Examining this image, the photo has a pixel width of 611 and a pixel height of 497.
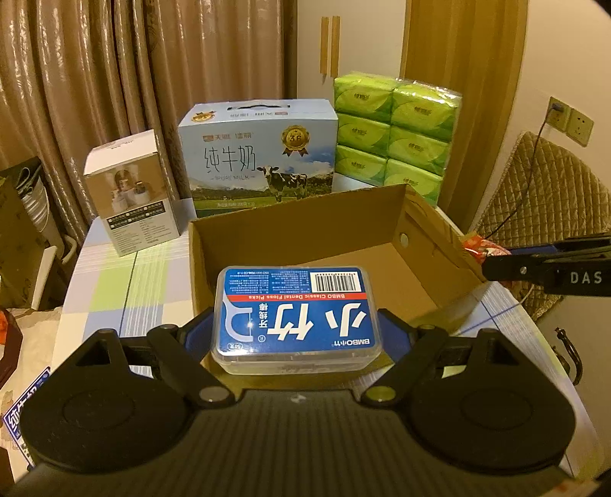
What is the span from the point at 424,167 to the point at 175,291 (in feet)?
1.760

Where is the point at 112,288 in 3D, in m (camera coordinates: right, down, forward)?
(-0.323, 0.080, 0.416)

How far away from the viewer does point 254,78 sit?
119.0cm

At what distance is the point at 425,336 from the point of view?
0.296 feet

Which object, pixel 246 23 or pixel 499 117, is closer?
pixel 499 117

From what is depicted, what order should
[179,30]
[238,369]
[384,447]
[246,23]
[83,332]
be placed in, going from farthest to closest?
[246,23] → [179,30] → [83,332] → [238,369] → [384,447]

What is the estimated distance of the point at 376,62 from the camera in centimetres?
60.6

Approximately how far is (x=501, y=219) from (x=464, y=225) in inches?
8.56

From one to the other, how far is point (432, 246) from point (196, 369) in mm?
396

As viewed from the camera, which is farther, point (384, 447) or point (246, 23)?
point (246, 23)

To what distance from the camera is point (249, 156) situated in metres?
0.473

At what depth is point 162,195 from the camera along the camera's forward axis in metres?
0.442

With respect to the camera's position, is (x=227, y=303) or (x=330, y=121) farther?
(x=330, y=121)

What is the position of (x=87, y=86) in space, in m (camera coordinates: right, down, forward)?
(-0.962, -0.715, 0.883)

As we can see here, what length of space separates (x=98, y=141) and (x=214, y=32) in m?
0.776

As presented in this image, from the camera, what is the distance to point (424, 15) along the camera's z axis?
0.438 metres

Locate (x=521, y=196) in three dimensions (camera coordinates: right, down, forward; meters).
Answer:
(0.700, -0.146, 0.684)

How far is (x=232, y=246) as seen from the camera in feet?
1.293

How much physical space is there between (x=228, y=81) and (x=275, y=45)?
10.78 inches

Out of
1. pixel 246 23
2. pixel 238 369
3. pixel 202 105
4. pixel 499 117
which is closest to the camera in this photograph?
pixel 238 369

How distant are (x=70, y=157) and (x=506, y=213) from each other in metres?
1.878

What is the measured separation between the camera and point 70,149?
1021 mm

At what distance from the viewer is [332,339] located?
4.82 inches
